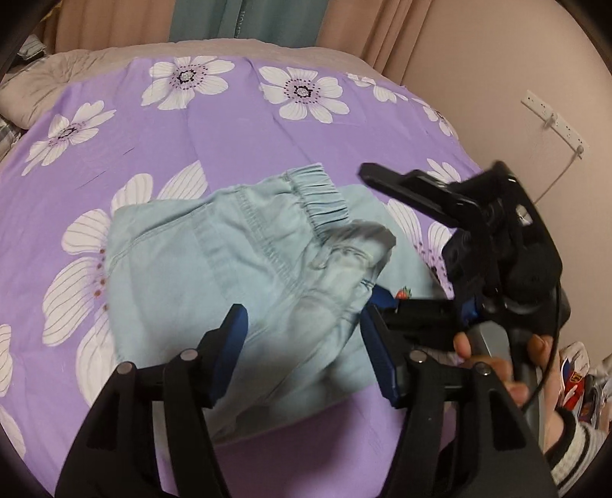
In this photo, of the spot at pixel (350, 134) and the spot at pixel (182, 138), the one closer to the camera is the spot at pixel (182, 138).
The camera sees the spot at pixel (285, 154) at a depth of 31.3 centimeters.
The actual distance between the spot at pixel (182, 138) and the spot at pixel (486, 309) is close to 39.6 centimeters.
The spot at pixel (486, 309) has a depth from the camera of 9.4 centimeters.
The distance from the camera to the spot at pixel (483, 121) is 83.0 centimeters.
From where the picture was taken, the spot at pixel (132, 312) is about 11.9 centimeters away.
The spot at pixel (135, 231) has a depth from the camera of 14.7 centimeters.
